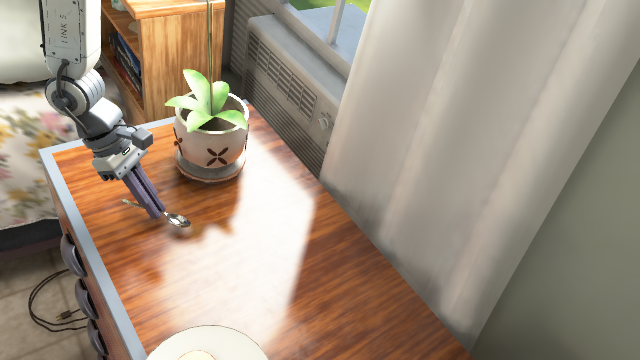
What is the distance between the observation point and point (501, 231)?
686mm

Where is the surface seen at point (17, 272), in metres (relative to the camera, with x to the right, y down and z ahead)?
(-1.025, 0.313, 1.583)

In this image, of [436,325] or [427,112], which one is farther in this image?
[436,325]

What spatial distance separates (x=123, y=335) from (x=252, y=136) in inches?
20.45

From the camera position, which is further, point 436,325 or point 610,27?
point 436,325

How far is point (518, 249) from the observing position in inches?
27.98

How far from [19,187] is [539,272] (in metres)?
1.265

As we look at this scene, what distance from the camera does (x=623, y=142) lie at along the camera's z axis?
640mm

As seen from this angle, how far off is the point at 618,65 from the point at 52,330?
1623mm

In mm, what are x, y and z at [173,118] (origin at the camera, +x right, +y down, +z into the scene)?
(-334, -140, 1066)

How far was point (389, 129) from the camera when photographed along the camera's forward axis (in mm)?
921

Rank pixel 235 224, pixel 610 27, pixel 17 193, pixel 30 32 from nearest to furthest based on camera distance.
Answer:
1. pixel 610 27
2. pixel 235 224
3. pixel 30 32
4. pixel 17 193

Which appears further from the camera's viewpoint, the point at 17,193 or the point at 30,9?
the point at 17,193

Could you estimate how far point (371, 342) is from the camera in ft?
2.547

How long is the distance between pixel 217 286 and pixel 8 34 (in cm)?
82.1

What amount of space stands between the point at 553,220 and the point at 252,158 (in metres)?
0.602

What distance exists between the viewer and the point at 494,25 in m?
0.613

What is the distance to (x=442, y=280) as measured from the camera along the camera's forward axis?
930mm

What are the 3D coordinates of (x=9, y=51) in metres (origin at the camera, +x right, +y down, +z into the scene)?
(-0.718, -0.297, 1.081)

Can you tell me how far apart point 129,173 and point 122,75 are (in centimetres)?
61.6

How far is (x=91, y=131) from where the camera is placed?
71.7cm

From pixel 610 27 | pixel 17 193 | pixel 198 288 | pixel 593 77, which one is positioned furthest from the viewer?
pixel 17 193

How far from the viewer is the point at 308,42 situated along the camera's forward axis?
123.4 centimetres
